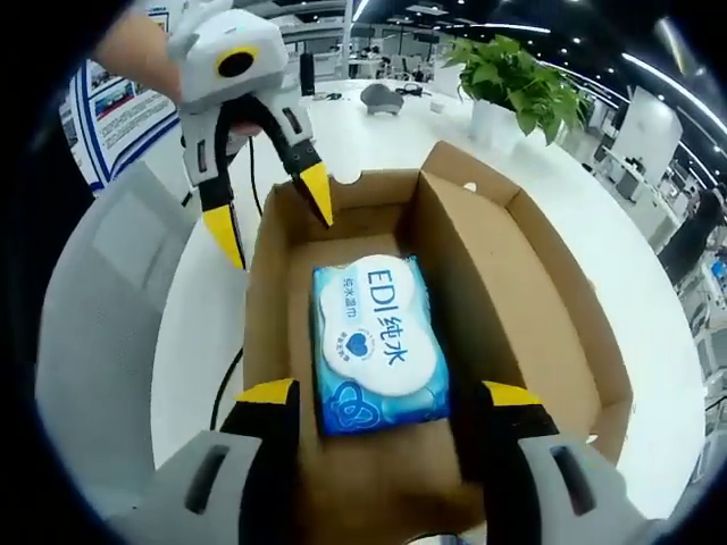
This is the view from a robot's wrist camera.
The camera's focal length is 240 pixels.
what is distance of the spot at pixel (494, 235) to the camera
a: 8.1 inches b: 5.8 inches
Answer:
a: 8.1 inches
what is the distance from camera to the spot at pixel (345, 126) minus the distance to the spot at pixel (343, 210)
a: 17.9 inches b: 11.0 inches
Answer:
b: 11.0 inches
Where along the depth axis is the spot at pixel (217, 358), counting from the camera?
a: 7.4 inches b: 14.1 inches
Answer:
a: 7.4 inches
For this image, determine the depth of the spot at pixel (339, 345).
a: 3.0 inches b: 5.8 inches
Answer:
b: 5.8 inches
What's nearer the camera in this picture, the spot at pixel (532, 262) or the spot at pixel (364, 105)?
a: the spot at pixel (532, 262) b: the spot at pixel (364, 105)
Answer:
a: the spot at pixel (532, 262)
